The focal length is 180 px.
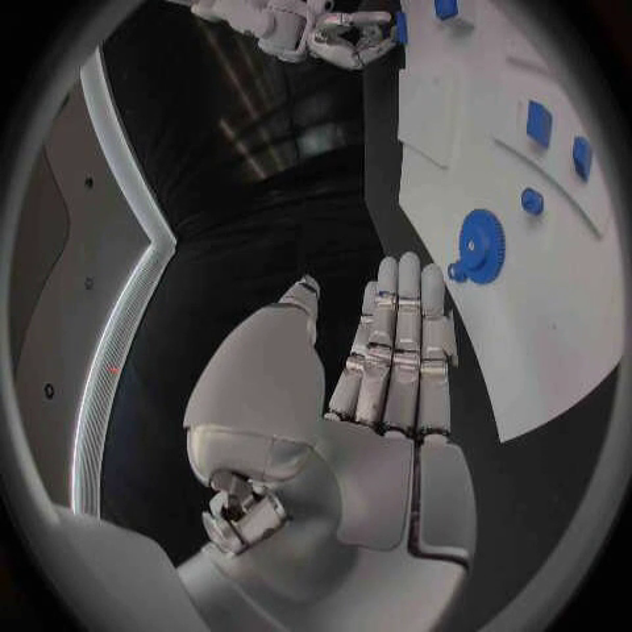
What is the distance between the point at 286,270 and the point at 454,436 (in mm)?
921

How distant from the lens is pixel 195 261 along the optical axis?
125.1cm

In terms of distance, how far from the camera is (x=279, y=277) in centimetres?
95.4

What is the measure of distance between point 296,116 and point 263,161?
35.1cm

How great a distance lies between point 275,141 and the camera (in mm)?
933

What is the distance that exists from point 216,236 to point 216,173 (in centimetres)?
42.4

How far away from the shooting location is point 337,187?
44.86 inches

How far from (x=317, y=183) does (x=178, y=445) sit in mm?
1567

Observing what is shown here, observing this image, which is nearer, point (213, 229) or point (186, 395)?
point (186, 395)

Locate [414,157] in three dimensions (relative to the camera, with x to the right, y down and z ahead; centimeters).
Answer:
(16.3, -21.7, 23.3)

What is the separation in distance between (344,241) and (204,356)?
92.3 centimetres

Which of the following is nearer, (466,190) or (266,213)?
(466,190)

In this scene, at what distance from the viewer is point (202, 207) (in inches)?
50.00

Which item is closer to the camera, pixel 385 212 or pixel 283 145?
pixel 385 212

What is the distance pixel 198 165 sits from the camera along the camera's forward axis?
3.204ft

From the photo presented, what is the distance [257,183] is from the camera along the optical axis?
3.847ft

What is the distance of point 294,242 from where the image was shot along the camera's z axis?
1048 millimetres

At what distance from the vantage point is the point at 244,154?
0.982 meters

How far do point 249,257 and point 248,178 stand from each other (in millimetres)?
528

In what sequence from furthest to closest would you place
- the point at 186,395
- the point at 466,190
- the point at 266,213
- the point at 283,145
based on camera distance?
the point at 266,213 → the point at 283,145 → the point at 186,395 → the point at 466,190

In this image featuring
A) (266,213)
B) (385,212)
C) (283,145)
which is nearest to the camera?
(385,212)

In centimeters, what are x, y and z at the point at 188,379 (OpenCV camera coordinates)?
(-70.4, 27.6, 80.4)

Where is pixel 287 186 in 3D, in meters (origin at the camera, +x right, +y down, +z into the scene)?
(-0.229, -0.784, 1.202)
